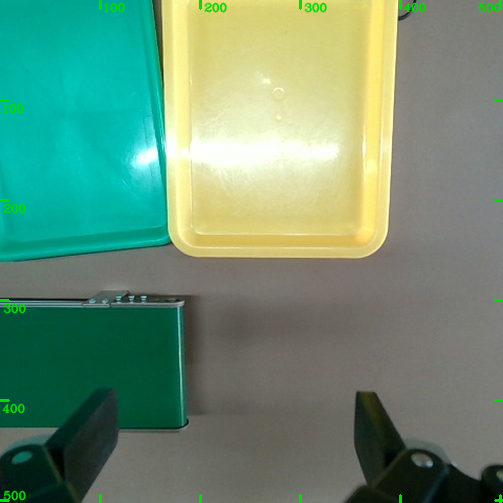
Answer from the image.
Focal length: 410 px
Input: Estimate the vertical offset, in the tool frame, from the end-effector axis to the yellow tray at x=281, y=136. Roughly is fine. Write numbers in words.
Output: up: sixteen centimetres
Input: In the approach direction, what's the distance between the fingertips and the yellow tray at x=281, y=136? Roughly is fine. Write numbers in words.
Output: thirty-six centimetres
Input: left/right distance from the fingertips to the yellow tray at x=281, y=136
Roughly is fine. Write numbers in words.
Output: right: three centimetres
